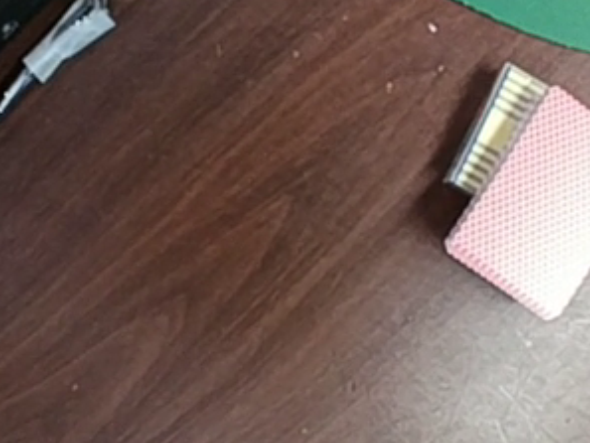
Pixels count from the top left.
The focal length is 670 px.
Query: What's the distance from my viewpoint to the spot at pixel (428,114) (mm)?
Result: The depth is 330 millimeters.
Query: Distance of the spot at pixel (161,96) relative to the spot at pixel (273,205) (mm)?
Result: ~80 millimeters
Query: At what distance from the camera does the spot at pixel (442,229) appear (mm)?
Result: About 330 millimeters.
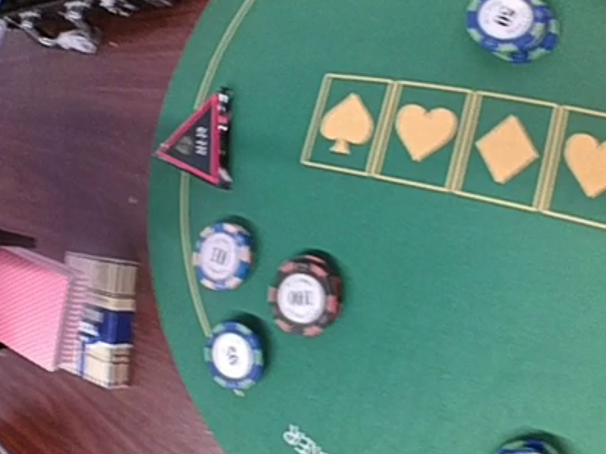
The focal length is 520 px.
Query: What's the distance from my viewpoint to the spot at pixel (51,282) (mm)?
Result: The depth is 304 millimeters.
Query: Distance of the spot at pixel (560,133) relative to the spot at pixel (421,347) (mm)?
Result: ~127 millimeters
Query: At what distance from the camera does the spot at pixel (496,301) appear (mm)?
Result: About 233 millimeters.
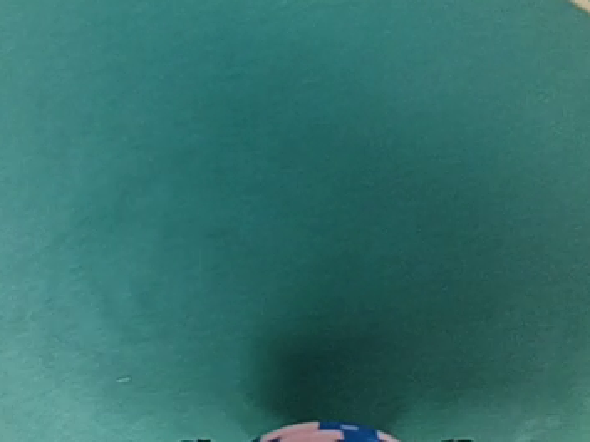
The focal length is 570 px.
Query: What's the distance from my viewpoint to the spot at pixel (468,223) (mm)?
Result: The depth is 111 millimeters.
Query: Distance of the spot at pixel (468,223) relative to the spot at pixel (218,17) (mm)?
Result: ~63 millimeters
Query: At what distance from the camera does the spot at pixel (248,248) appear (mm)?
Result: About 111 millimeters.
